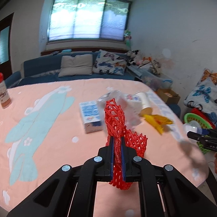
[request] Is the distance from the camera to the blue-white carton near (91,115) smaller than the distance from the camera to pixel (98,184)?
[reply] No
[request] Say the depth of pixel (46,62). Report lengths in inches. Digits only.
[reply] 61.2
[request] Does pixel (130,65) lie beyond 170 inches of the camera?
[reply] No
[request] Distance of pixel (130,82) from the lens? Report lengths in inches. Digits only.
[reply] 26.3
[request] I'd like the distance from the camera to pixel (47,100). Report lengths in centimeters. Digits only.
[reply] 43.1
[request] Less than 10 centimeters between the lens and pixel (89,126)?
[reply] No
